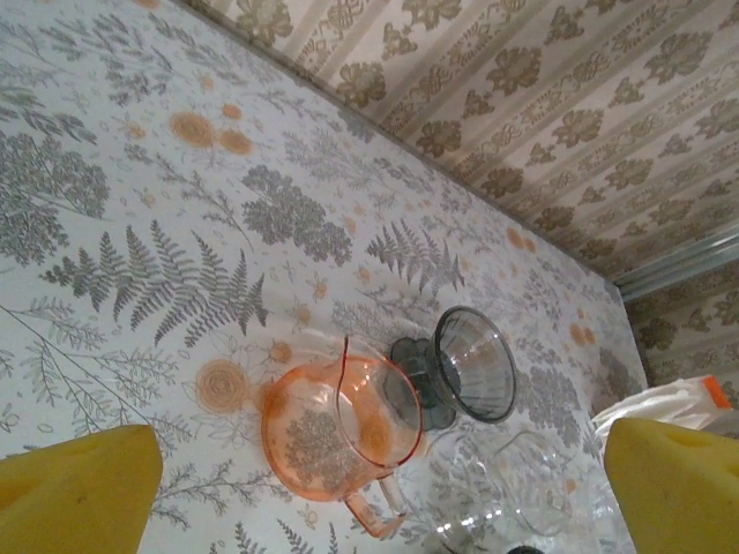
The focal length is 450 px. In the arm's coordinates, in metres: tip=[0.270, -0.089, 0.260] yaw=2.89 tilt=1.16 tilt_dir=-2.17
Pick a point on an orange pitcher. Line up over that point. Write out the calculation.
Orange pitcher: at (325, 420)
Spot straight below the gripper: (114, 527)
Error right in the image ≈ 0.134 m
Error up in the image ≈ 0.084 m
Image right, in the arm's axes = (cos(yaw), sin(yaw)) = (cos(2.89), sin(2.89)) = (-0.969, 0.249)
Image up, in the arm's axes = (-sin(yaw), cos(yaw)) = (-0.249, -0.969)
Move = error right * image right + error up * image up = 0.134 * (-0.969, 0.249) + 0.084 * (-0.249, -0.969) = (-0.151, -0.048) m
New position = tip + move = (0.270, -0.089) + (-0.151, -0.048) = (0.119, -0.137) m
Distance to move = sqrt((-0.151)^2 + (-0.048)^2) = 0.158 m
Lined up before moving (within 0.02 m)? 0.158 >= 0.02, so no
